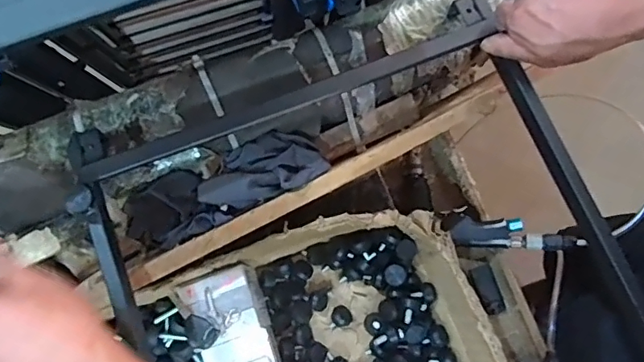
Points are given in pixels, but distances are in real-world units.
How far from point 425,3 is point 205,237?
0.373 metres

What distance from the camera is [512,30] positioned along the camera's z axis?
50.8 cm

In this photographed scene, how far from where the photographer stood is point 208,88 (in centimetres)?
58.6

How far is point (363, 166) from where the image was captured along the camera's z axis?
0.584 m

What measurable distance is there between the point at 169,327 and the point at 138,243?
0.135m

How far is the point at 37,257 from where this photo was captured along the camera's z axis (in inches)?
23.51

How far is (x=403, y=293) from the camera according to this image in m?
0.678

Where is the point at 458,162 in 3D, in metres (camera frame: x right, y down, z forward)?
(0.209, -0.029, 0.785)

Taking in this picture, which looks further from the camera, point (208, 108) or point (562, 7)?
point (208, 108)

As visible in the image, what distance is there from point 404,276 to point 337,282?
9.5 cm

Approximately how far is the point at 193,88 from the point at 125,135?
9.2 centimetres

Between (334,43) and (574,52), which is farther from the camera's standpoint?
(334,43)

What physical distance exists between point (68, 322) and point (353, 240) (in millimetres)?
361

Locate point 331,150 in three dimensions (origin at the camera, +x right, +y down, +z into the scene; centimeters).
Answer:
(1.1, -3.6, 61.9)

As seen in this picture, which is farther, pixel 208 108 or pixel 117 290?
pixel 208 108

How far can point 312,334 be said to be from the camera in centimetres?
69.4

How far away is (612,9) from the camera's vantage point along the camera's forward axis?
444 mm

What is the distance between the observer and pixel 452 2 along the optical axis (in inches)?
24.06

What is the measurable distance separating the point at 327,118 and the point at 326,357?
321 millimetres

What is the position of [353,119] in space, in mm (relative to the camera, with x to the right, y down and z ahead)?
(38, -73, 612)

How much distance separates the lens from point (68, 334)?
415 mm
